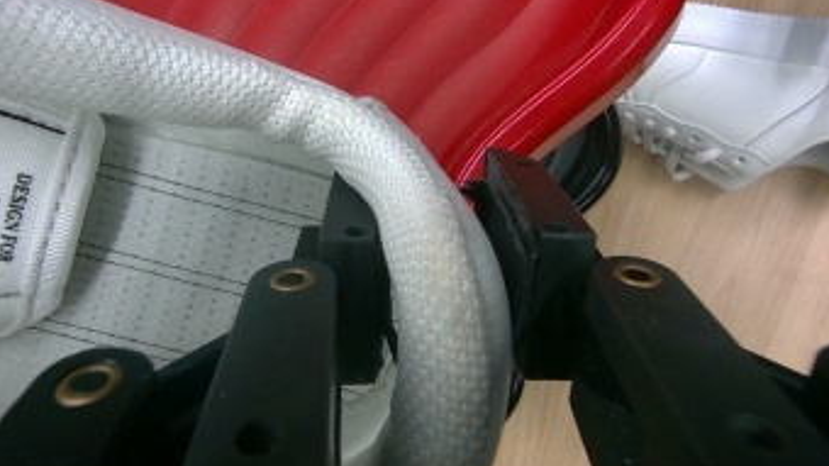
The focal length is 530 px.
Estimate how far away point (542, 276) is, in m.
0.080
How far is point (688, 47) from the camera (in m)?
0.351
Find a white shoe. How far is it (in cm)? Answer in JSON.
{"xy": [747, 106], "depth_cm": 34.7}
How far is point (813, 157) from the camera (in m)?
0.383
